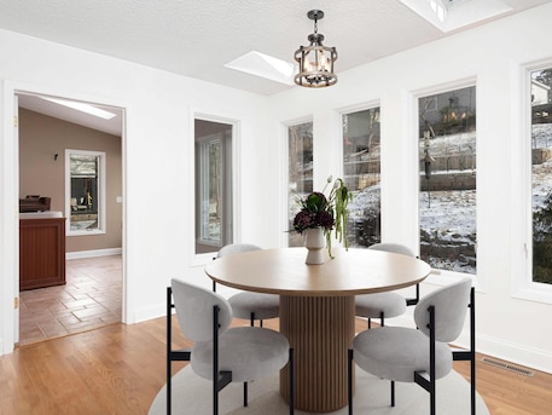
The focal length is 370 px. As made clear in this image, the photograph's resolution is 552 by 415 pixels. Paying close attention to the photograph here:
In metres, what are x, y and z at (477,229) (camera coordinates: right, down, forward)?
(1.59, 0.17, 2.82)

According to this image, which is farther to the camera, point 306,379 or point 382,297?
point 382,297

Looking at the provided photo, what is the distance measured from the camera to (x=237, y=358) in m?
1.73

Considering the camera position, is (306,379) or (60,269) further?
(60,269)

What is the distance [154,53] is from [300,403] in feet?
10.2

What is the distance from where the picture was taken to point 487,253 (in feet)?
9.05

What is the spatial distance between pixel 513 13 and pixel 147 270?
387 cm

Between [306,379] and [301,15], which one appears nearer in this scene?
[306,379]

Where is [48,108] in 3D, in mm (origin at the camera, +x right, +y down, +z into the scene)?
(-3823, -1695, 6664)

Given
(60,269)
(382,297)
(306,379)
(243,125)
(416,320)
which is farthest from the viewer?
(60,269)

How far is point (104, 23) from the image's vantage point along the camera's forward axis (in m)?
2.91

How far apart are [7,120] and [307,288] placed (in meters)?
2.88

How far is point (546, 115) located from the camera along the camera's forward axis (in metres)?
2.52

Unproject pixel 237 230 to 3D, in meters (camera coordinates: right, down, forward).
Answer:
(-0.46, 0.28, 4.72)

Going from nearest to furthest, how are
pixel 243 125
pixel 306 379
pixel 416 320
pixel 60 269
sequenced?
pixel 416 320, pixel 306 379, pixel 243 125, pixel 60 269

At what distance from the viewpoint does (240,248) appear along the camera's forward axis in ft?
10.1

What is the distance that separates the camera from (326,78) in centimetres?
234

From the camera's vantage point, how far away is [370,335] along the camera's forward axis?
188 cm

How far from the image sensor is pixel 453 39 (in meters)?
2.90

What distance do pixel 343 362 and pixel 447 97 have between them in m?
2.36

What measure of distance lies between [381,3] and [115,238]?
7.31 meters

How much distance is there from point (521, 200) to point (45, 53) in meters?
3.97

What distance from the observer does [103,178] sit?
320 inches
